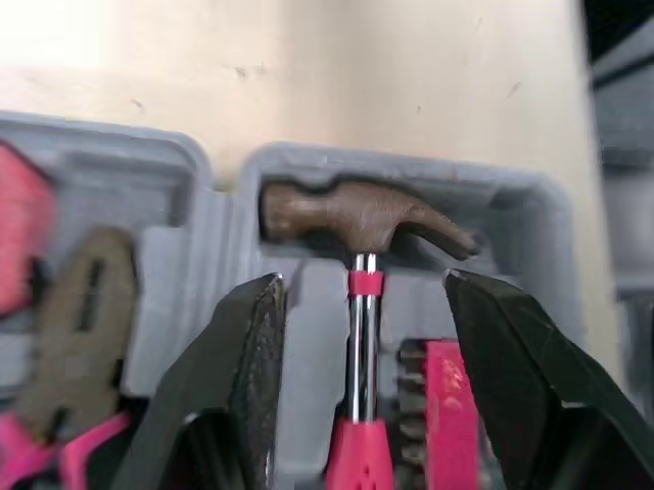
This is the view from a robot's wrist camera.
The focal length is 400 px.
(1) How far is the surface at <492, 70> from the seated hammer at <358, 214>?
Solution: Somewhere around 8.4 cm.
(2) Give me the depth of the seated hammer at <358, 214>.
Solution: 12.0 cm or so.
(3) The surface at <492, 70>: more than 20 cm from the lens or not? (yes/no)
Solution: no
(4) Estimate, in the real 3D scene, the distance from the surface at <304, 384> to the surface at <165, 44>.
Solution: Around 12.6 cm.
(5) please estimate depth for the surface at <85, 125>
Solution: Roughly 11.8 cm.
(6) Tell me the distance from the viewpoint to the surface at <165, 44>.
Solution: About 14.2 cm from the camera.
(7) I'd like the distance from the camera to the surface at <304, 384>.
Solution: It's 11.4 cm away.
